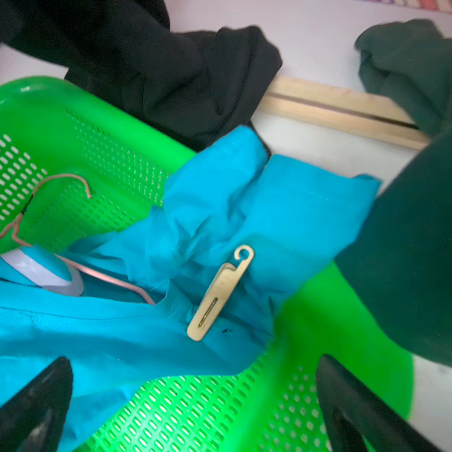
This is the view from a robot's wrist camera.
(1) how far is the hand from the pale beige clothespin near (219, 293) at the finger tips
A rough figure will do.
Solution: The pale beige clothespin near (219, 293) is located 3 inches from the end effector's fingertips.
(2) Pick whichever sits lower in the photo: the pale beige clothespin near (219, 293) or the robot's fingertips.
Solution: In the photo, the robot's fingertips appear lower than the pale beige clothespin near (219, 293).
